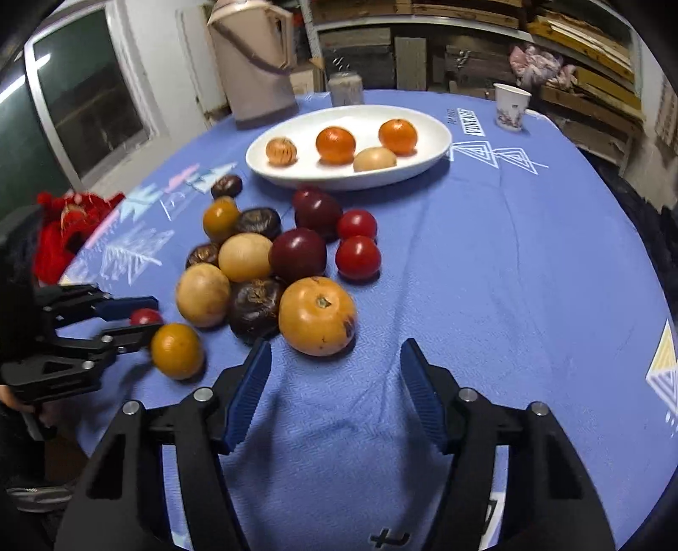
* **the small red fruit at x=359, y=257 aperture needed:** 3 cm
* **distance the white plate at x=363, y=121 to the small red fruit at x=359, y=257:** 31 cm
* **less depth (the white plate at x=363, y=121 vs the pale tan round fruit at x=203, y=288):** the pale tan round fruit
